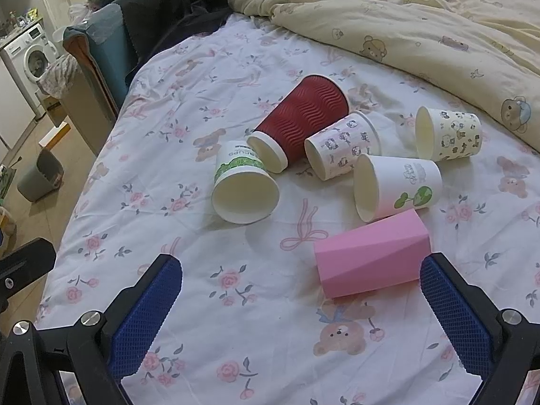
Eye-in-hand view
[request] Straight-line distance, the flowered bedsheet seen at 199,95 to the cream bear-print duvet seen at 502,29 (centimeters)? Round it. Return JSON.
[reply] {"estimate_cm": 67}
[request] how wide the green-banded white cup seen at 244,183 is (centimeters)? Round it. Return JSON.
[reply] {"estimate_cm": 7}
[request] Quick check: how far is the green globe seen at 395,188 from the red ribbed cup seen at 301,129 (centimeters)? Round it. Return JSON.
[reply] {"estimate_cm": 14}
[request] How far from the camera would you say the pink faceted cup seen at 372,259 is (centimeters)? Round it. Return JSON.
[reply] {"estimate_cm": 22}
